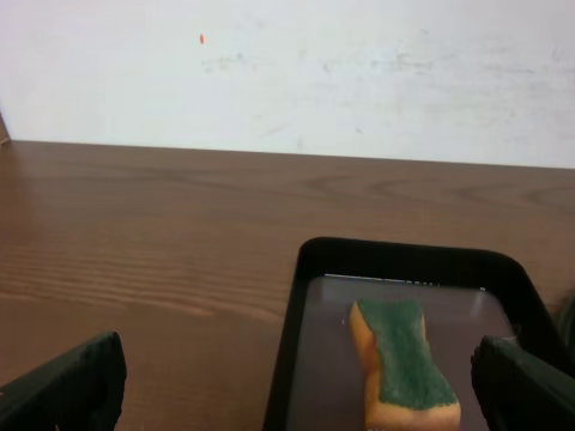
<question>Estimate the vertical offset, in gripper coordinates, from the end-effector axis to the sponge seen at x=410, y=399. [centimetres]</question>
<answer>13 centimetres down.</answer>
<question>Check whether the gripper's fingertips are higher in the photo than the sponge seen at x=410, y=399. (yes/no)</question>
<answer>Yes.</answer>
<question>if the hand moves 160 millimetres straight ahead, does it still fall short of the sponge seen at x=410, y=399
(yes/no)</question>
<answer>No.</answer>
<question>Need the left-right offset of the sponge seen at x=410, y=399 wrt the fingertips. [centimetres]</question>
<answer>7 centimetres right.</answer>
